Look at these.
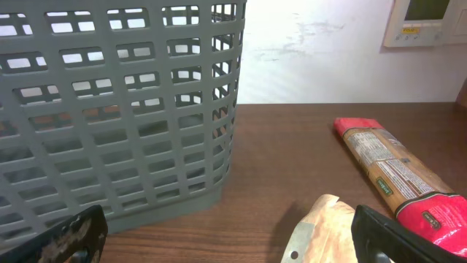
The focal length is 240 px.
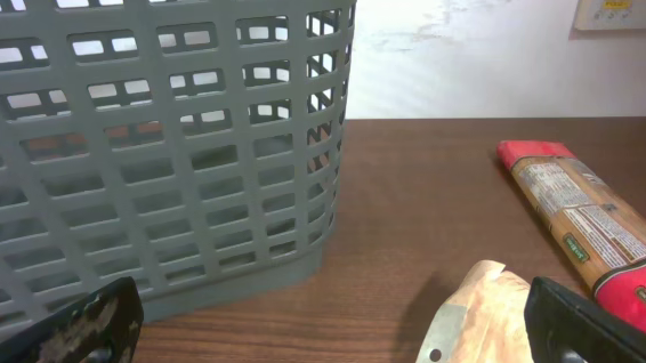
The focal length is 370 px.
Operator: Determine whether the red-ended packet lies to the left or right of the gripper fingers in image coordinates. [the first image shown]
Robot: Right.
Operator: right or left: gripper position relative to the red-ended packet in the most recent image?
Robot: Left.
